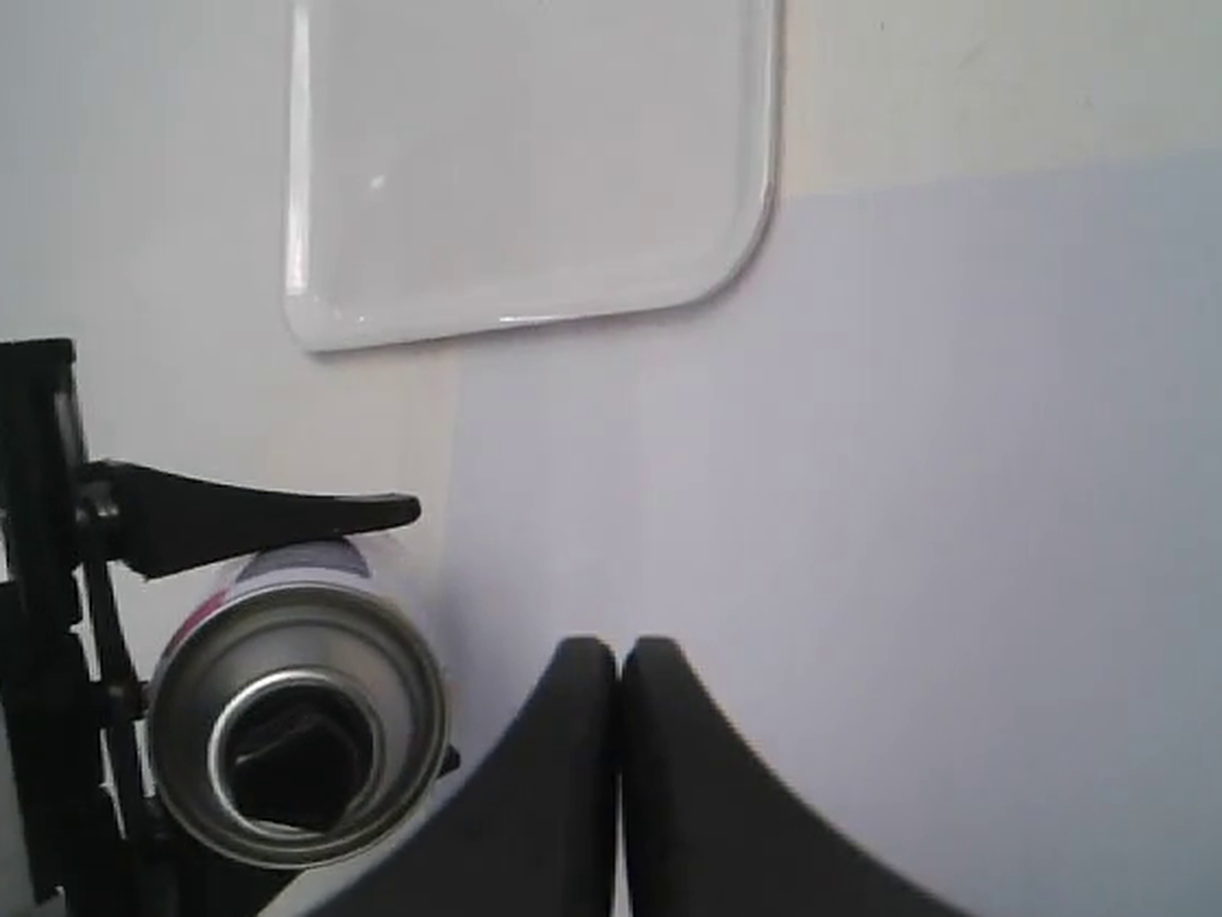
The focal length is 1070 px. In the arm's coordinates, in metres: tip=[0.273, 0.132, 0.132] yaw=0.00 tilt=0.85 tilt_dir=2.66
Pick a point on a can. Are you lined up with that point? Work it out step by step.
Can: pixel (295, 693)
Where the gripper would land if lowered vertically: (1103, 649)
Error right in the picture: about -0.128 m
Error up in the picture: about -0.014 m
Picture right, in the arm's axes = (cos(yaw), sin(yaw)) = (cos(0.00), sin(0.00)) = (1.000, 0.000)
Picture up, in the arm's axes = (-sin(yaw), cos(yaw)) = (0.000, 1.000)
Move = error right * picture right + error up * picture up = -0.128 * (1.000, 0.000) + (-0.014) * (0.000, 1.000) = (-0.128, -0.014) m
New position = tip + move = (0.273, 0.132) + (-0.128, -0.014) = (0.145, 0.118) m
Length of the move = sqrt((-0.128)^2 + (-0.014)^2) = 0.129 m
Lined up (within 0.02 m)? 0.129 >= 0.02, so no
